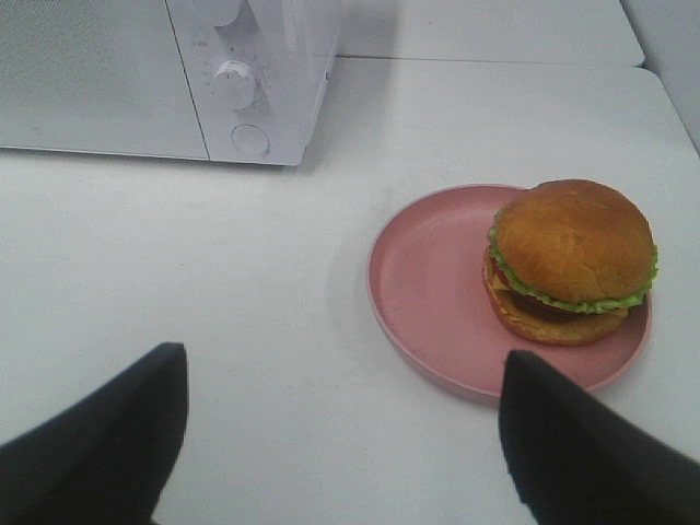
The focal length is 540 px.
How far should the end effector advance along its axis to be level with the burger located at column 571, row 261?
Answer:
about 217mm
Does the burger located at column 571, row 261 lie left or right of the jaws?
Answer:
right
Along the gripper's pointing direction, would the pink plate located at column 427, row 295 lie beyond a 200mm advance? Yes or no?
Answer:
yes
